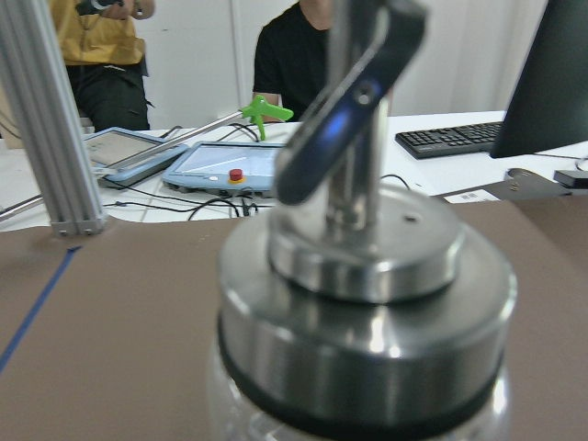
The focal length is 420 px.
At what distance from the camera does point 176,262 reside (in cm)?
52.3

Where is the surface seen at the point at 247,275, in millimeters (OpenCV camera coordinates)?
(-20, 23, 176)

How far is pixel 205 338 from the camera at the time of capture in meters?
0.416

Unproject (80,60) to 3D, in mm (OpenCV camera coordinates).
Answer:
(-714, -529, 1410)

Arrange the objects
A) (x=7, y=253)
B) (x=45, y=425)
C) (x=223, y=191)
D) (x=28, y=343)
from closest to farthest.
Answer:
(x=45, y=425)
(x=28, y=343)
(x=7, y=253)
(x=223, y=191)

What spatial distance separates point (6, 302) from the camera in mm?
468

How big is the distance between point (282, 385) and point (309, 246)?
0.173ft

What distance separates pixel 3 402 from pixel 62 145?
285 millimetres

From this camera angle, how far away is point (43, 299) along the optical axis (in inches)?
18.54

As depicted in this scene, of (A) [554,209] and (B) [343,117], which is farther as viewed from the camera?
(A) [554,209]

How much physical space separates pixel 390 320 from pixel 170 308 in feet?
1.141

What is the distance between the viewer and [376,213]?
0.171 metres

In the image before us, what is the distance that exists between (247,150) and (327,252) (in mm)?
874

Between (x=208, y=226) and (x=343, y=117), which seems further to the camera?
(x=208, y=226)

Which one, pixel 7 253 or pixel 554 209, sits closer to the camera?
pixel 7 253

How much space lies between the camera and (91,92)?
1.401 metres

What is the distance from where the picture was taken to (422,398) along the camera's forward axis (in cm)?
15.3

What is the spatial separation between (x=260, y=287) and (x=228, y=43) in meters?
2.311

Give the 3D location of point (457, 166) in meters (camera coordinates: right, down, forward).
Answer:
(0.365, -0.117, 0.953)

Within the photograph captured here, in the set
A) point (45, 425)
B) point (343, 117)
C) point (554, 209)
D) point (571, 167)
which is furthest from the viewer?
point (571, 167)

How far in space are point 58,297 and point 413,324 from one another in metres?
0.446

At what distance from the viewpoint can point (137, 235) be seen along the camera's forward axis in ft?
1.884

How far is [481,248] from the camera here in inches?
7.73
